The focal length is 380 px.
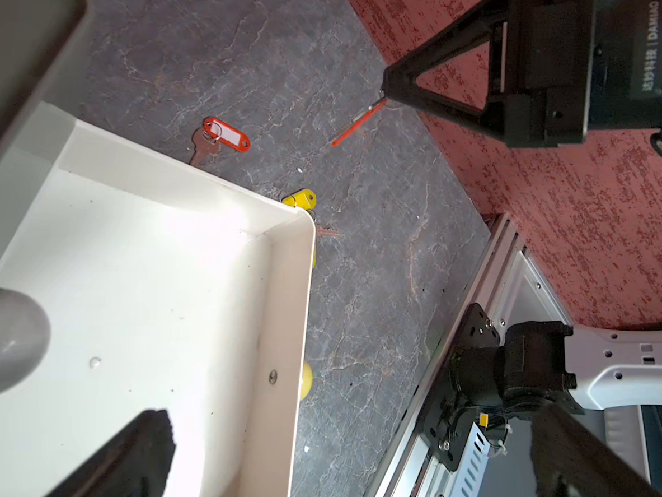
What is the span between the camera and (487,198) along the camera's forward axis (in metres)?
0.68

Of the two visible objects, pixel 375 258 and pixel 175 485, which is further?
pixel 375 258

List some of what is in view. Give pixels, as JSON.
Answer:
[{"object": "red-tagged key", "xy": [356, 124]}]

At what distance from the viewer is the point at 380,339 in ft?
1.44

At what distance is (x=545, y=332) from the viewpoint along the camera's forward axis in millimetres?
402

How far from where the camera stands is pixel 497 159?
629mm

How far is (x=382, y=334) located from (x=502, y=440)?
23.5cm

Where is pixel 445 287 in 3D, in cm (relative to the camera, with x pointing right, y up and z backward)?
(16.2, -4.9, -53.1)

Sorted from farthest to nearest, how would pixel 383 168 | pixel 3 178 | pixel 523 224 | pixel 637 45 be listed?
pixel 523 224, pixel 383 168, pixel 637 45, pixel 3 178

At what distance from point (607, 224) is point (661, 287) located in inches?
5.35

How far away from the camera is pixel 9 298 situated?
0.377 feet

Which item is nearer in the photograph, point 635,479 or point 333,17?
point 635,479

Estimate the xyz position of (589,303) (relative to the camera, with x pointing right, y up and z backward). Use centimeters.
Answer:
(48.6, -9.6, -69.5)

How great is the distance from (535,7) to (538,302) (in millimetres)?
646

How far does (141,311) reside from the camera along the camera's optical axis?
0.771ft

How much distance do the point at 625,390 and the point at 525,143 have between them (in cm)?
31.0

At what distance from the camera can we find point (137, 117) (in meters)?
0.34

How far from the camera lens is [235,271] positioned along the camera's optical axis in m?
0.28
